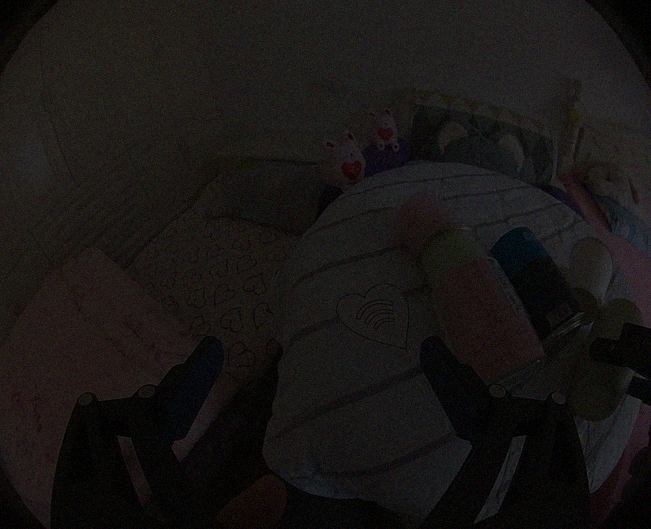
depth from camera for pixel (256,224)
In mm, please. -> 1060
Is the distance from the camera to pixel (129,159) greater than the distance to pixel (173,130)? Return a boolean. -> false
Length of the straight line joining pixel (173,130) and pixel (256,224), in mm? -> 1074
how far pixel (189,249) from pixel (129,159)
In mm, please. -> 851
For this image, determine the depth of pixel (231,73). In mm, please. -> 1267
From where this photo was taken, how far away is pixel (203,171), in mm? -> 1672
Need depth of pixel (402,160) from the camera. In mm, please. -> 816
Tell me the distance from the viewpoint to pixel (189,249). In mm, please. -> 1001
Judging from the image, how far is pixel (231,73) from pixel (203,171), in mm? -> 782
